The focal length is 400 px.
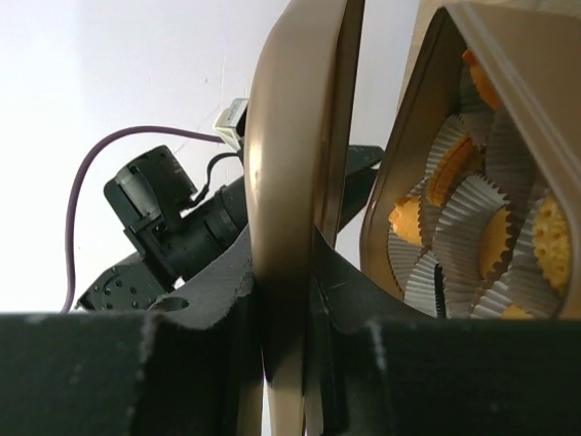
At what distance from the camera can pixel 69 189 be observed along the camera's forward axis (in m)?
0.614

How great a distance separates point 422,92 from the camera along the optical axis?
25.6 cm

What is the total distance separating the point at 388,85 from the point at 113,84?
0.397 metres

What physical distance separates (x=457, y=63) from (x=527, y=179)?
96 mm

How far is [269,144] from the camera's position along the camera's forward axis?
0.077m

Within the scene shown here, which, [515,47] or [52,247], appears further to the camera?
[52,247]

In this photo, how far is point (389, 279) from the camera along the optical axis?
35.2 cm

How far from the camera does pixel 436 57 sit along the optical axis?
0.235 m

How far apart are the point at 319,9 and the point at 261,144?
35 millimetres

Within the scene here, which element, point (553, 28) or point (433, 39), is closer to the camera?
point (553, 28)

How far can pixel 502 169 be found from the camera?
19.1 cm

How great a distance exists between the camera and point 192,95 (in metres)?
0.579

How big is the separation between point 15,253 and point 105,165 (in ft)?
0.726

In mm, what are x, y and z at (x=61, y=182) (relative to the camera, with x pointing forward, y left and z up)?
(612, 356, 56)

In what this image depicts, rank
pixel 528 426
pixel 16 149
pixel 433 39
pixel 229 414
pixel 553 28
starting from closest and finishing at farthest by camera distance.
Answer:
pixel 528 426 < pixel 229 414 < pixel 553 28 < pixel 433 39 < pixel 16 149

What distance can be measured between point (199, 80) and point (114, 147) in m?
0.164

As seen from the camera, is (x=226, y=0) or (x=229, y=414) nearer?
(x=229, y=414)

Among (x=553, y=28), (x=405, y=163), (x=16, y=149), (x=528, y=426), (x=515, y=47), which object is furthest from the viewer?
(x=16, y=149)

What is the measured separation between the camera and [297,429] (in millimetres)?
121

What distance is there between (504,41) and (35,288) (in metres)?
0.739

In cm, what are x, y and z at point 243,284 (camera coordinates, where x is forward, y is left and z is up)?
(8.9, 1.0, -1.5)

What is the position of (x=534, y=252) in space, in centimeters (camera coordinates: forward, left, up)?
(16.1, -9.8, -1.4)

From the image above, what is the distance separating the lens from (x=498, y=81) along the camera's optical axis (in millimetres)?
145
